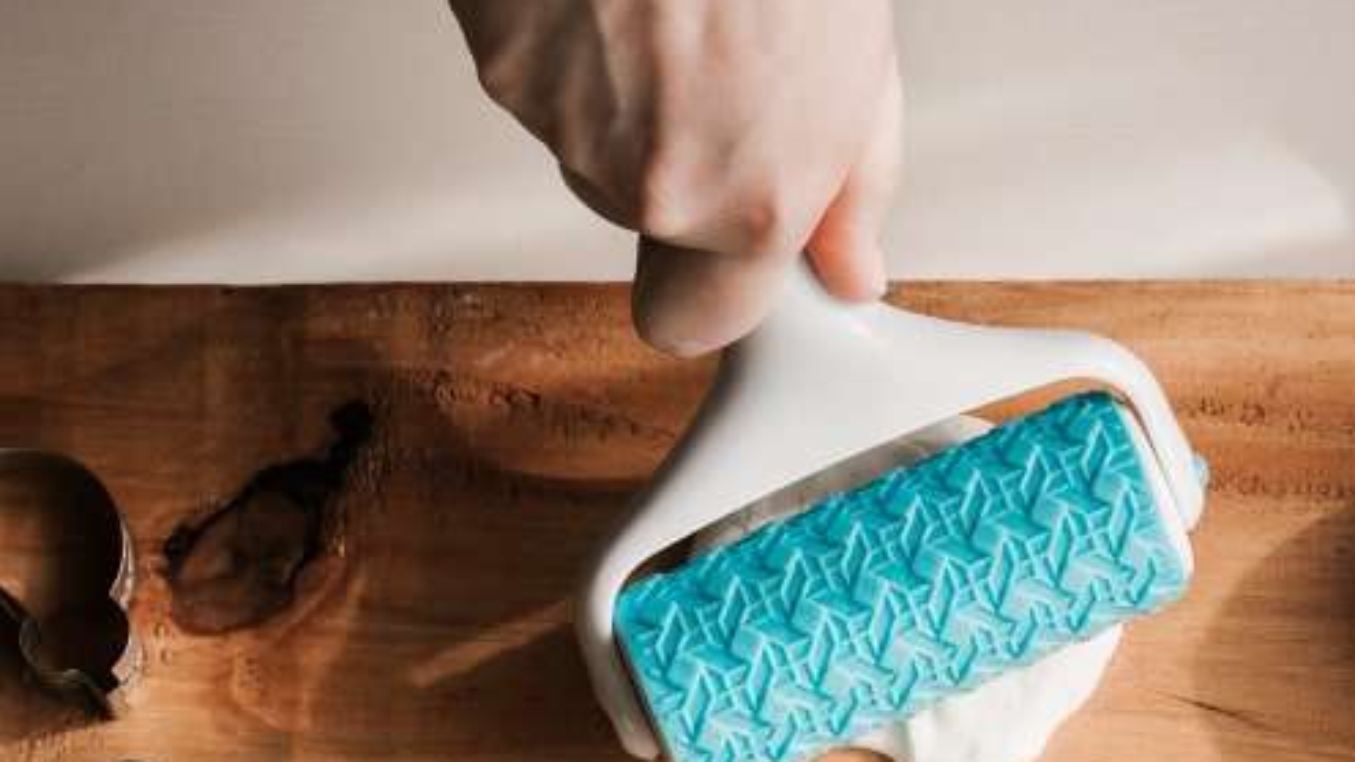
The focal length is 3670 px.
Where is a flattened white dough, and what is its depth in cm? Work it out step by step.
Position in the image: (982, 711)
Edge pixels: (818, 476), (1036, 760)
Span in pixels = √((1036 − 818)² + (760 − 476)²) = 358 px
Physical span ≈ 7.0 cm
Distance from the camera = focal length × physical span / span in pixels = 3670 × 7.0 / 358 = 71.8 cm
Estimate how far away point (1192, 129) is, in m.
0.77
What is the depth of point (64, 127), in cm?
75.8
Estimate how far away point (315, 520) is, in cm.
72.7
